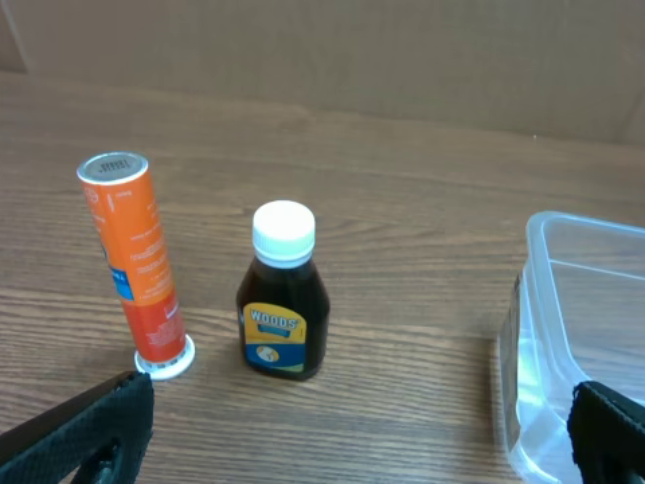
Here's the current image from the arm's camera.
The range from the camera to the spot at pixel column 565, row 123 is 22 in.
The range from the camera to the spot at pixel column 413, row 390 is 11 in.
The range from the camera to the spot at pixel column 42, row 323 is 12 in.
The range from the camera to the spot at pixel column 552, row 295 is 7 in.
